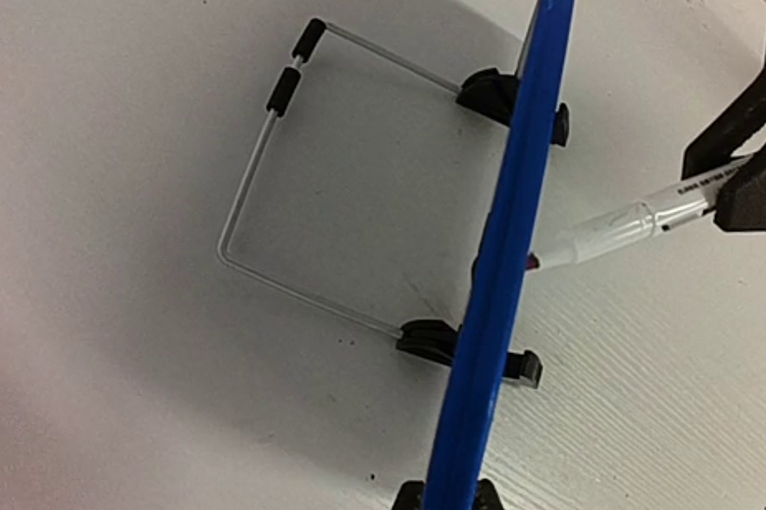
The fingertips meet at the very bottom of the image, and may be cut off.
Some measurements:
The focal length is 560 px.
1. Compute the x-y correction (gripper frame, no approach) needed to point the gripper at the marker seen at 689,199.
5.8 centimeters to the right; 3.4 centimeters up
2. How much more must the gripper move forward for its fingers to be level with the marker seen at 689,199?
5.8 centimeters
